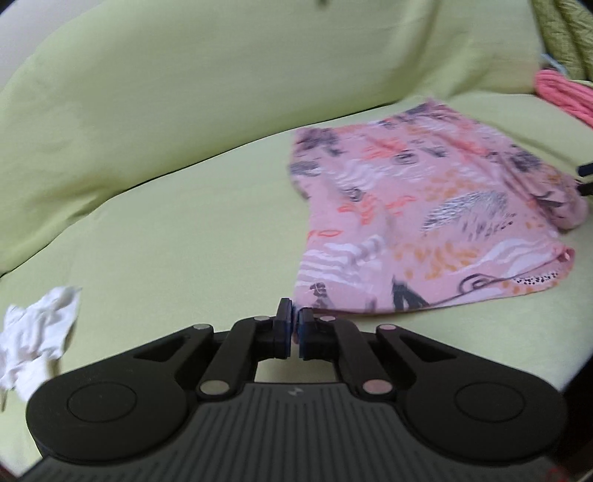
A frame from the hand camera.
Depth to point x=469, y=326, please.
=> The distance from the camera to point x=469, y=326 is 173 mm.
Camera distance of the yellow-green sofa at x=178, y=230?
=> Looking through the camera, the yellow-green sofa at x=178, y=230 is about 350 mm away.
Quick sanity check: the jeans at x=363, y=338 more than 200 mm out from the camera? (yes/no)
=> This photo doesn't show any jeans.
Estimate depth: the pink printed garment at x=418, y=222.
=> The range from the camera to the pink printed garment at x=418, y=222 is 259 mm.
